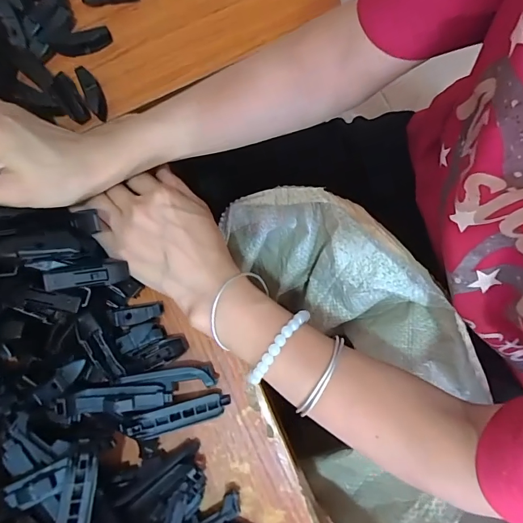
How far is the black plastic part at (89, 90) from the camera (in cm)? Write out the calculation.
Edge pixels: (83, 67), (102, 121)
True span ≈ 5.1 cm
Apparent span = √((102 - 83)² + (121 - 67)²) = 57 px
Focal length ≈ 390 px
Depth = focal length × true span / apparent span = 390 × 5.1 / 57 = 34.9 cm
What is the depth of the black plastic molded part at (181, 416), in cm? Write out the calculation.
Edge pixels: (122, 433), (230, 400)
True span ≈ 8.1 cm
Apparent span = √((230 - 122)² + (433 - 400)²) = 113 px
Depth = focal length × true span / apparent span = 390 × 8.1 / 113 = 28.0 cm
